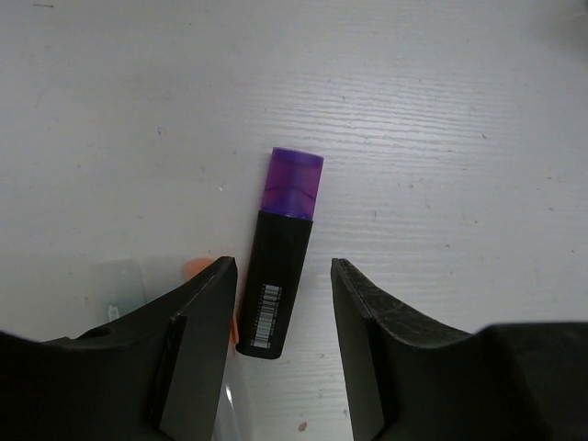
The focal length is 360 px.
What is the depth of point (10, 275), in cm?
18.1
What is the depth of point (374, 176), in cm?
19.4
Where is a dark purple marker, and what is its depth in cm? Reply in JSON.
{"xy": [280, 253], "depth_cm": 17.6}
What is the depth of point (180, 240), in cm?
18.7
